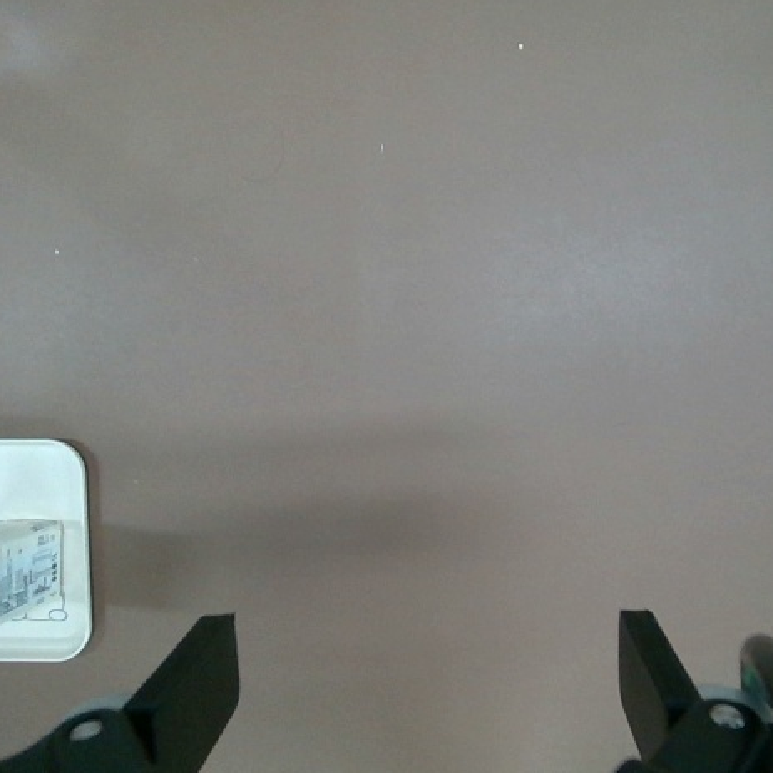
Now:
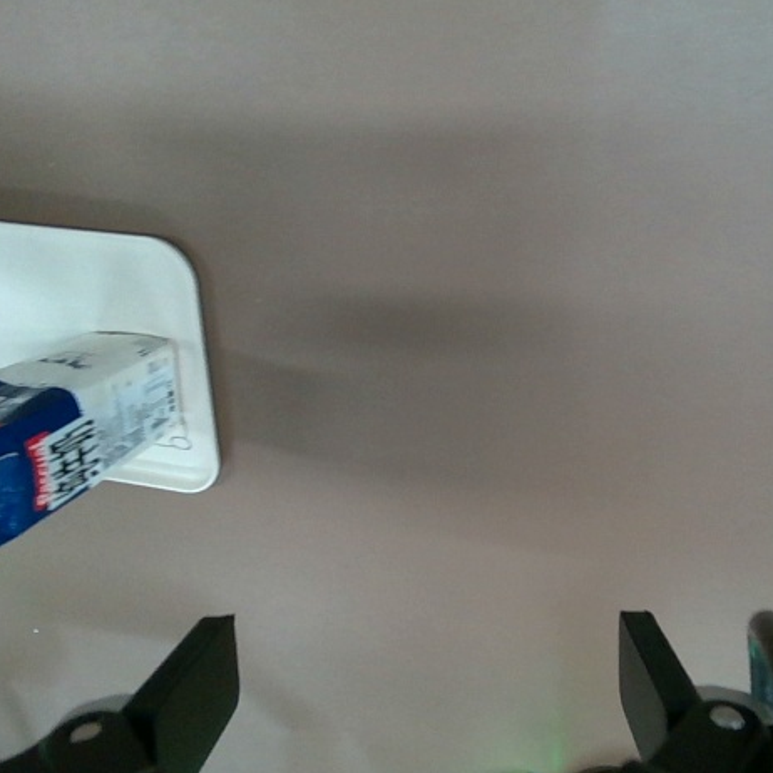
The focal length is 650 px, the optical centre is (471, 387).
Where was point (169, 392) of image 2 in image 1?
[53, 564]
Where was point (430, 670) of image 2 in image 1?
out of view
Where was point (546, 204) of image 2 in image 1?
[340, 395]
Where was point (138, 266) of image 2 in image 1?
[39, 464]
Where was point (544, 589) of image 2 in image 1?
[375, 709]
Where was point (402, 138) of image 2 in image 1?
[241, 359]
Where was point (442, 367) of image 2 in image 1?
[277, 519]
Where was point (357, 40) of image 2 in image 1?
[211, 303]
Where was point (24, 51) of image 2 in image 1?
out of view
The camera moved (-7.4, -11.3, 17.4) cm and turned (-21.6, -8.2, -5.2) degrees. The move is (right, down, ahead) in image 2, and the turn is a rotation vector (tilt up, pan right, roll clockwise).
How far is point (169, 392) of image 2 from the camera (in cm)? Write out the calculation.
In image 1: (53, 564)
Lens distortion: small
Corrected for the turn = (53, 564) rotated by (21.6, 8.2, 5.2) degrees = (179, 280)
Parallax in y = 280 - 392 = -112 px
Pixels from centre = 280 - 387 = -107 px
Depth = (focal length * move down - pixels from centre * move ahead) / parallax = (650 * (-11.3) - (-107) * 17.4) / (-112) = (-7345 - (-1861.8)) / (-112) = -5483.2 / (-112) = 49.0 cm
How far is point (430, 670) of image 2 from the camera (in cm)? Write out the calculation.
In image 1: out of view, so can't triangulate
Depth ~ 59.9 cm
